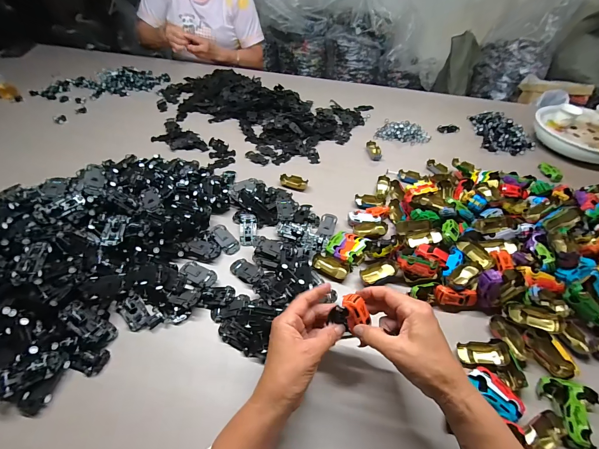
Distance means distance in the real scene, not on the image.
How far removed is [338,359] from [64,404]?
358 millimetres

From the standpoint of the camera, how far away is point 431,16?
2.003m

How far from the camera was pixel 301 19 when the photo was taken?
2104mm

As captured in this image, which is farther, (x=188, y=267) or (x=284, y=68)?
(x=284, y=68)

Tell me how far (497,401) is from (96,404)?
0.506 meters

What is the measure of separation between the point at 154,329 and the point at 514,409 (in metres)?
0.482

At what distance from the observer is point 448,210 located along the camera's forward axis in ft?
1.842

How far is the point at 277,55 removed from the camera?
7.369ft

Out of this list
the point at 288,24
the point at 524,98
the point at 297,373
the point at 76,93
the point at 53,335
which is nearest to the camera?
the point at 297,373

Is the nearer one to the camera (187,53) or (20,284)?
(20,284)

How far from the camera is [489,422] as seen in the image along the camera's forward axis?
10.50 inches

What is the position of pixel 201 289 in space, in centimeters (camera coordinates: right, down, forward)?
(-15.4, 10.3, 45.9)

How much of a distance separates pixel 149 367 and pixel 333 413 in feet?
0.830

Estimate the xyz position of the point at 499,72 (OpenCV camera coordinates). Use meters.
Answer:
(1.327, -1.015, 1.948)

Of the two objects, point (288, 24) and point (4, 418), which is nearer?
point (4, 418)

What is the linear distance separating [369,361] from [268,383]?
6.37 inches

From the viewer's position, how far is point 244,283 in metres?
0.485

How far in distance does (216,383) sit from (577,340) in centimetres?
52.4

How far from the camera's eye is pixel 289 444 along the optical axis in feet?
1.143

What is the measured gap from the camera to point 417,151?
0.786 m

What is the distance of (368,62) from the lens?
2.137m

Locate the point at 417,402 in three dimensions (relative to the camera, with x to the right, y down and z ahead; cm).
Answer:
(14.9, 22.5, 37.1)

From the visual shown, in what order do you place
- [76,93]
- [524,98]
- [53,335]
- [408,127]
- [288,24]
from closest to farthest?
[53,335] → [408,127] → [76,93] → [524,98] → [288,24]
